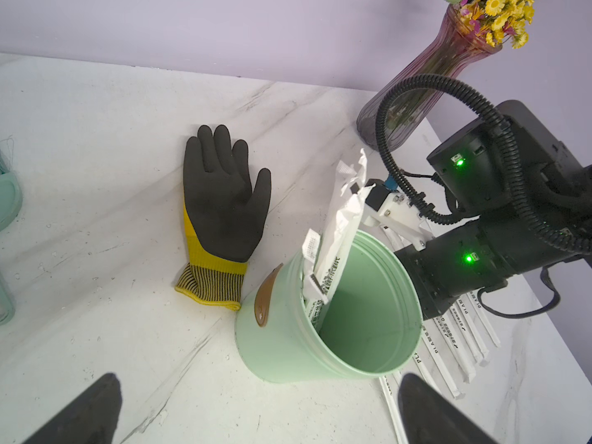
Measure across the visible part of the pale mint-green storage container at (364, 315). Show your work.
Physical size ≈ 17.8 cm
Edge pixels: (238, 350), (413, 287)
Size in the image = √((413 − 238)² + (350 − 287)²) = 186 px
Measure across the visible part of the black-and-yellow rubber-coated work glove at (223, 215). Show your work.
Physical size ≈ 22.4 cm
Edge pixels: (218, 305), (229, 134)
Size in the image = √((229 − 218)² + (305 − 134)²) = 171 px
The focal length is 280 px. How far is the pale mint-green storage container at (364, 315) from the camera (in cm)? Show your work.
Depth = focal length × physical size / size in the image = 280 × 17.8 / 186 = 26.8 cm
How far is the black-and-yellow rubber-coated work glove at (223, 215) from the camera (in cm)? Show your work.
Depth = focal length × physical size / size in the image = 280 × 22.4 / 171 = 36.7 cm
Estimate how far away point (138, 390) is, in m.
0.26
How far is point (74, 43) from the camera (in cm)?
38.8
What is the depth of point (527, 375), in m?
0.45
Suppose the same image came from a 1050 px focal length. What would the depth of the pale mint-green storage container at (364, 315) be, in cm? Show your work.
Depth = focal length × physical size / size in the image = 1050 × 17.8 / 186 = 100.5 cm
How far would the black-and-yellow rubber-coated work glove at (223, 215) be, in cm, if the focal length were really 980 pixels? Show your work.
Depth = focal length × physical size / size in the image = 980 × 22.4 / 171 = 128.4 cm
